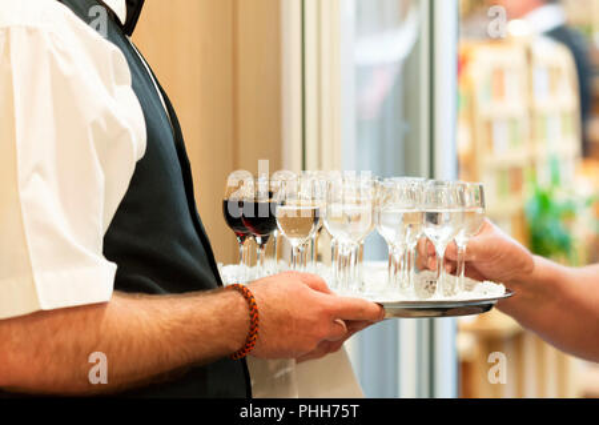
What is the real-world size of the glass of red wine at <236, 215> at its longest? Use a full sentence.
The length of the glass of red wine at <236, 215> is about 0.15 m.
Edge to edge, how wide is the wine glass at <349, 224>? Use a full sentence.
The real-world width of the wine glass at <349, 224> is close to 0.06 m.
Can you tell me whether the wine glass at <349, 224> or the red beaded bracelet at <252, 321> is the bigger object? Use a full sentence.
Of the wine glass at <349, 224> and the red beaded bracelet at <252, 321>, the bigger one in real life is the wine glass.
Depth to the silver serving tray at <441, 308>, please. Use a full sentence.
Seen from the camera, the silver serving tray at <441, 308> lies at a depth of 1.45 m.
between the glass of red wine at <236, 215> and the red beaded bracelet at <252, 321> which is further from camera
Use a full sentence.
When the glass of red wine at <236, 215> and the red beaded bracelet at <252, 321> are compared by camera distance, the farther is the glass of red wine.
